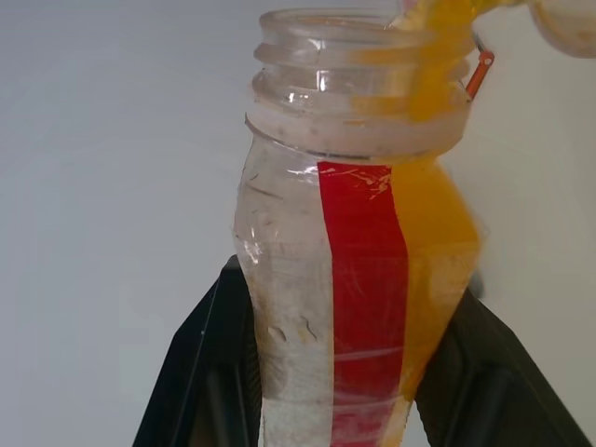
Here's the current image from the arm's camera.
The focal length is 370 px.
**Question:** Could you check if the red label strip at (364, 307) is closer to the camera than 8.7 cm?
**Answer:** Yes

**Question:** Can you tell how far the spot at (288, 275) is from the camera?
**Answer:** 6.4 cm

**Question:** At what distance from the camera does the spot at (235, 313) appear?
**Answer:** 6.8 cm

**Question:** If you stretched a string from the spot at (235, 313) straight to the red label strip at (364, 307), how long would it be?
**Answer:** 2.4 cm

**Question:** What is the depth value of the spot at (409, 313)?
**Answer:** 6.2 cm

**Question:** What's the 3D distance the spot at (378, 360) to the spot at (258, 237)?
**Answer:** 3.1 cm

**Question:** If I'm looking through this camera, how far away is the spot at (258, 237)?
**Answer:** 6.9 cm

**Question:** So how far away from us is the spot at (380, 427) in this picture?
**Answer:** 7.6 cm

